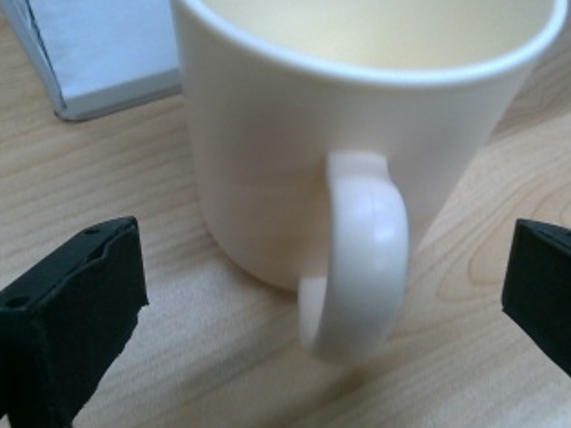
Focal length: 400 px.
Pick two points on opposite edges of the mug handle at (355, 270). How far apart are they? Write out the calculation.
Actual span: about 4.1 cm
Edges: (335, 362), (380, 158)
Span in pixels = sqrt((380 - 335)^2 + (362 - 158)^2) = 209 px
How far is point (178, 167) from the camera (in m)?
0.162
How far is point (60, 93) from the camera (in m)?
0.158
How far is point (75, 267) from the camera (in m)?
0.069
